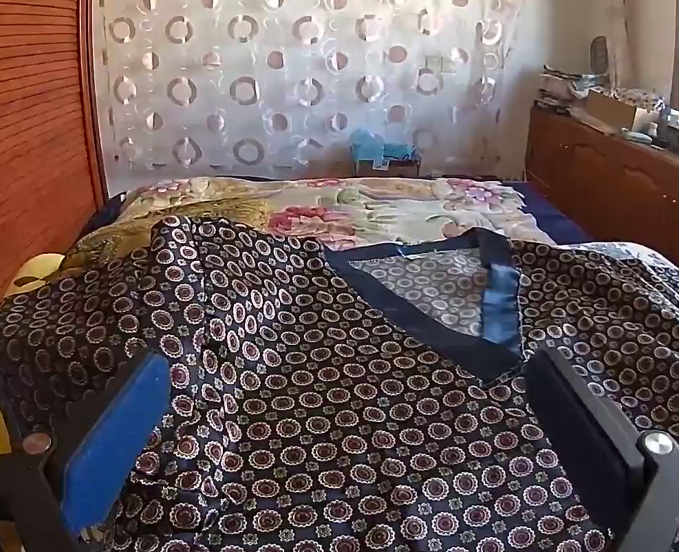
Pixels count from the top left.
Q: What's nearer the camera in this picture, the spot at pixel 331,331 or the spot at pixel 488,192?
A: The spot at pixel 331,331
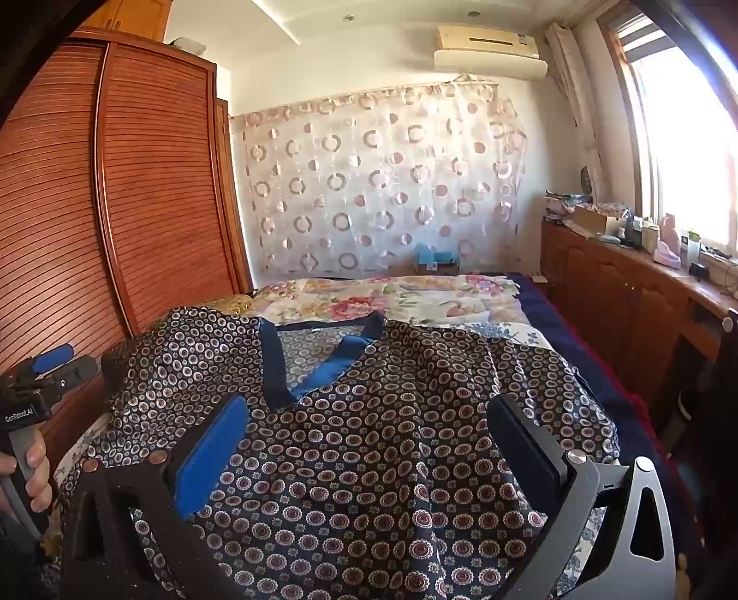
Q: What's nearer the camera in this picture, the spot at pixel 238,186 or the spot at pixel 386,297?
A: The spot at pixel 386,297
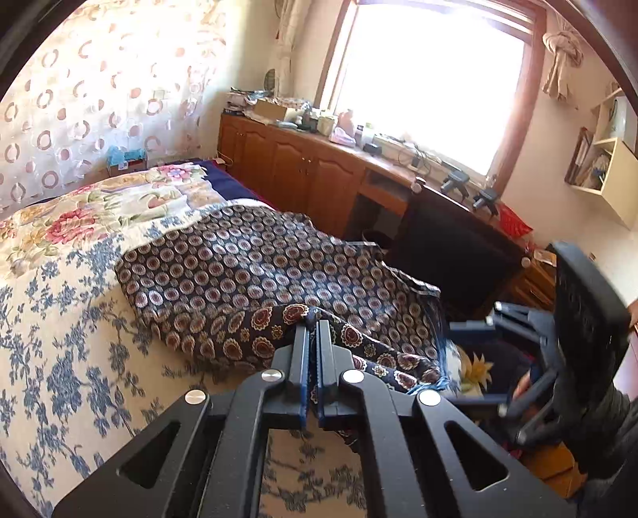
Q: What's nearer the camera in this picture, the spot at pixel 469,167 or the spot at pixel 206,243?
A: The spot at pixel 206,243
